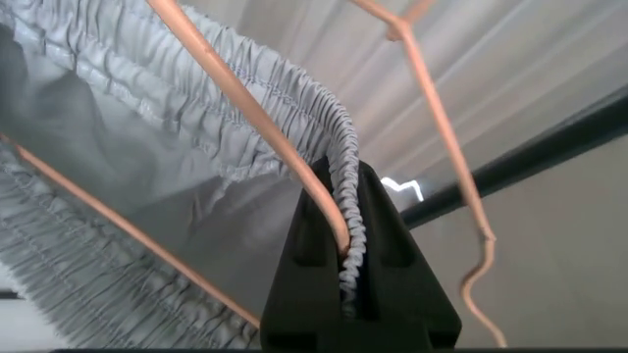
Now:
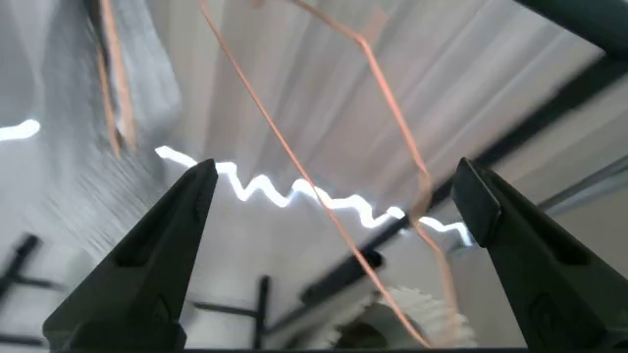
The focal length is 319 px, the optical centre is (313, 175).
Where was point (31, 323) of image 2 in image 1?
out of view
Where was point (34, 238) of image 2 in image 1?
out of view
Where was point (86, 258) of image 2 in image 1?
out of view
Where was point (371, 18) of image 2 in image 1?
out of view
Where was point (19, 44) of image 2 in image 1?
out of view
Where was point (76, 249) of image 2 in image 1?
out of view
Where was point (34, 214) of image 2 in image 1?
out of view
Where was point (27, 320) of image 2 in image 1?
out of view
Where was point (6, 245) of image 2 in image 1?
out of view
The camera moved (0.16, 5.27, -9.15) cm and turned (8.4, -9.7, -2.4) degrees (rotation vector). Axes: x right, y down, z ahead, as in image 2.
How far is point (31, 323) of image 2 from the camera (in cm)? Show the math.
In image 1: out of view, so can't triangulate
Depth by eye ≈ 85.2 cm
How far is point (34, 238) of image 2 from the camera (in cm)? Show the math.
In image 1: out of view, so can't triangulate
Depth by eye ≈ 93.8 cm
